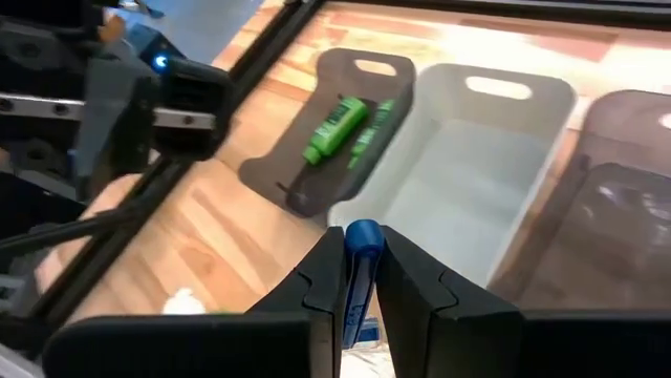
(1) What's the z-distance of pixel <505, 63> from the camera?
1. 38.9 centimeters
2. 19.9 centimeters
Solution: 1
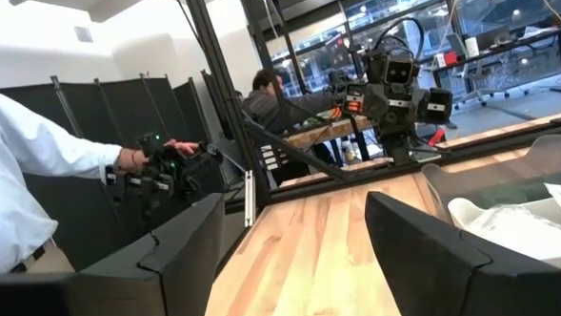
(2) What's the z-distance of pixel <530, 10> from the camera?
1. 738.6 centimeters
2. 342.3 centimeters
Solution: 2
